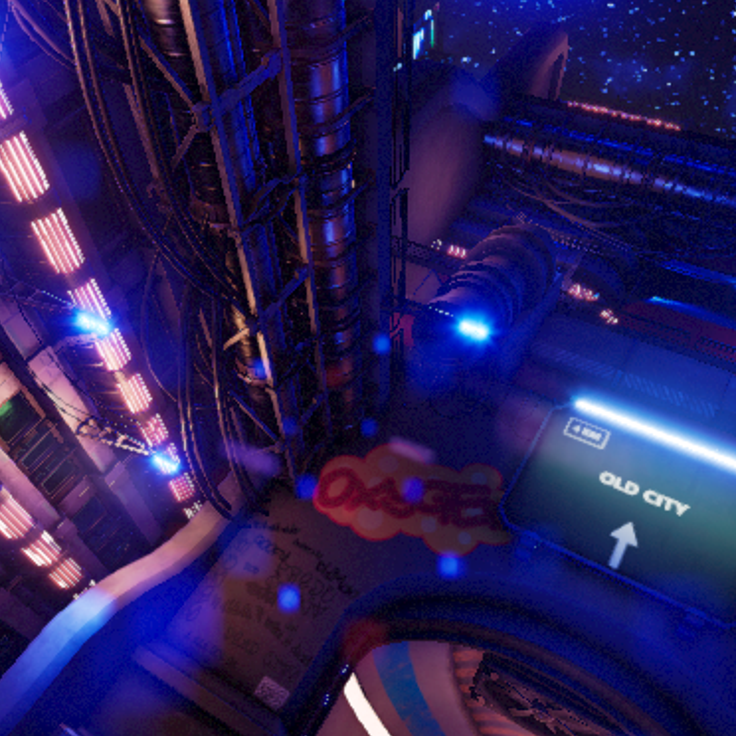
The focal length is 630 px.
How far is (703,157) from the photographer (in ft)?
142

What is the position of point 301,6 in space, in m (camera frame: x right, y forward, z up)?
(-1.27, 12.74, 6.58)

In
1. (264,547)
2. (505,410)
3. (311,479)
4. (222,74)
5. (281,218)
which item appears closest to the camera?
(222,74)

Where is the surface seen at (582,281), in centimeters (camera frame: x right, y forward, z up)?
(1416, 4393, 541)

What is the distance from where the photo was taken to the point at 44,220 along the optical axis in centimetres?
1354

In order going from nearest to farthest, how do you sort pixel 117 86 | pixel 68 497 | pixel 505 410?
pixel 117 86, pixel 68 497, pixel 505 410

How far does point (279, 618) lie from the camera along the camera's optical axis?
18.7 metres

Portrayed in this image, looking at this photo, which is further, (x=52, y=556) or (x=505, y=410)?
(x=505, y=410)

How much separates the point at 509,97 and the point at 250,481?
37208 millimetres

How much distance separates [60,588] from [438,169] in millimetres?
32925

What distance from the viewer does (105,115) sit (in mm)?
10595

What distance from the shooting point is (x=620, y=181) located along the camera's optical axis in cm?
4367

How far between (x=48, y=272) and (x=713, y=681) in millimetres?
20511

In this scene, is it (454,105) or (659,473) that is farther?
(454,105)

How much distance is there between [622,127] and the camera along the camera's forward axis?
147 feet

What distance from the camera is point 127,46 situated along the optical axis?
1021 centimetres

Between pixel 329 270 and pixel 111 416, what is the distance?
7.80 meters

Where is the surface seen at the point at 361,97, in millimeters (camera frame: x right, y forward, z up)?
(-200, 14897, 5820)

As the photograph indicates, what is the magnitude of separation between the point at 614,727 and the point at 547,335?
52.0 feet

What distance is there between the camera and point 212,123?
11.8m

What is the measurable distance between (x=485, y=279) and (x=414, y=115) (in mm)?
14983

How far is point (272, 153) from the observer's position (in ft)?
54.2

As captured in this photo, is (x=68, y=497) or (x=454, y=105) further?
(x=454, y=105)
